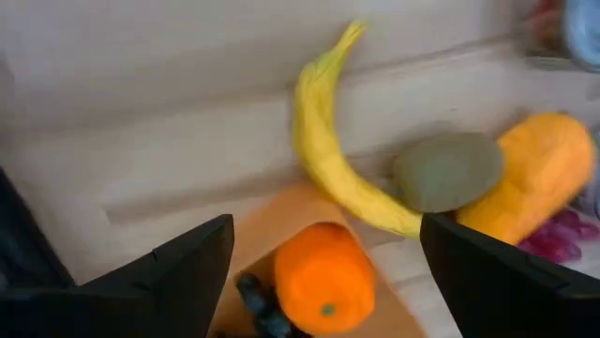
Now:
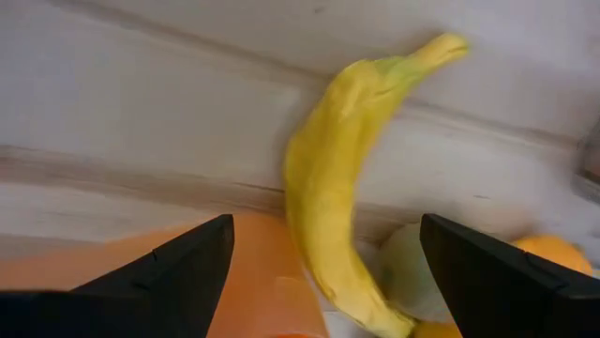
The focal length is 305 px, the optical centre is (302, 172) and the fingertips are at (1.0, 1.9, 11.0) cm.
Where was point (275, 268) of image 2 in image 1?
[319, 217]
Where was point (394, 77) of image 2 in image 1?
[322, 65]
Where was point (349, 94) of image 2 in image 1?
[301, 88]
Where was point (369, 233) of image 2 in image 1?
[379, 169]
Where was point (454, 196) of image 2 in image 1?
[434, 117]
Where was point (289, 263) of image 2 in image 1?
[327, 210]
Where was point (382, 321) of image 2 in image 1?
[407, 222]
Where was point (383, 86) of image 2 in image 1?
[317, 74]
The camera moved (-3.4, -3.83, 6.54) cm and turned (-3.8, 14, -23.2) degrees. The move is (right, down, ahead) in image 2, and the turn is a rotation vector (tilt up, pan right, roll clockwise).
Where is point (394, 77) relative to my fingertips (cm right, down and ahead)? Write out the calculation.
In image 1: (322, 65)
Lens distortion: small
Corrected for the turn = (322, 65) rotated by (3.8, -14, 23.2) degrees = (294, 45)
Shift in x = 294 - 394 = -100 px
Pixels from centre = 294 - 302 = -8 px
Depth = (focal length * move right - pixels from centre * move ahead) / shift = (305 * (-3.4) - (-8) * 6.54) / (-100) = (-1037 - (-52.32)) / (-100) = -984.68 / (-100) = 9.8 cm
Right of the camera = (x - centre x) * depth / focal length = (394 - 302) * 9.8 / 305 = 3.0 cm
Down from the camera = (y - centre y) * depth / focal length = (77 - 172) * 9.8 / 305 = -3.1 cm
Offset = (right, down, depth) - fingertips = (3.0, -3.1, 9.8) - (1.0, 1.9, 11.0) = (2.0, -5.0, -1.2) cm
If I closed now, would that point be between the fingertips? no
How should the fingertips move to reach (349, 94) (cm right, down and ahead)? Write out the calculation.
In image 1: (301, 88)
Lens distortion: small
Corrected for the turn = (301, 88) rotated by (3.8, -14, 23.2) degrees = (265, 56)
Shift in x = 265 - 349 = -84 px
Pixels from centre = 265 - 302 = -37 px
Depth = (focal length * move right - pixels from centre * move ahead) / shift = (305 * (-3.4) - (-37) * 6.54) / (-84) = (-1037 - (-241.98)) / (-84) = -795.02 / (-84) = 9.5 cm
Right of the camera = (x - centre x) * depth / focal length = (349 - 302) * 9.5 / 305 = 1.5 cm
Down from the camera = (y - centre y) * depth / focal length = (94 - 172) * 9.5 / 305 = -2.4 cm
Offset = (right, down, depth) - fingertips = (1.5, -2.4, 9.5) - (1.0, 1.9, 11.0) = (0.5, -4.3, -1.5) cm
If I closed now, would that point be between the fingertips? no
